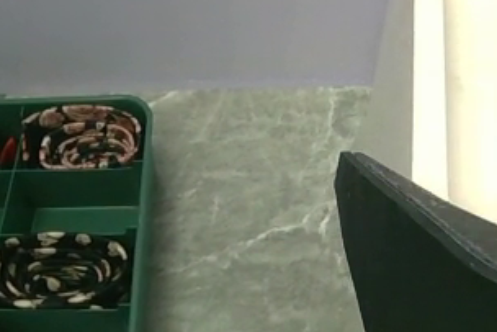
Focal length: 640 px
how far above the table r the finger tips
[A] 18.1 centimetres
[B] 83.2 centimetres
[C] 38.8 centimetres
C
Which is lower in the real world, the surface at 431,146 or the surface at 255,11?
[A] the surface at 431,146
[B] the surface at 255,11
B
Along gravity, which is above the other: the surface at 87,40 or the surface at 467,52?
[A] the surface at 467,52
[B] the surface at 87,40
A
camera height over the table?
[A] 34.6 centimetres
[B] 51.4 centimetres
B
